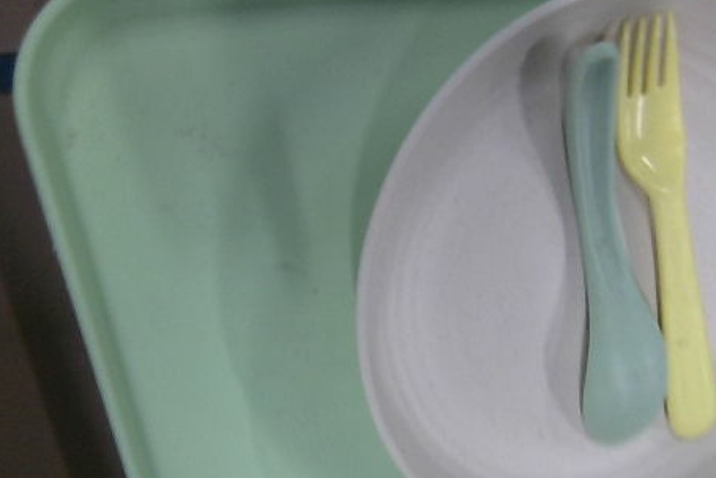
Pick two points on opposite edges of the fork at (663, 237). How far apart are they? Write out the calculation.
Actual span ≈ 15.6 cm
Edges: (638, 19), (687, 438)
Span in the image = √((687 - 638)² + (438 - 19)²) = 422 px
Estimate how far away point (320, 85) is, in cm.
21.0
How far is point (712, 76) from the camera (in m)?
0.26
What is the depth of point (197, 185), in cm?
20.5
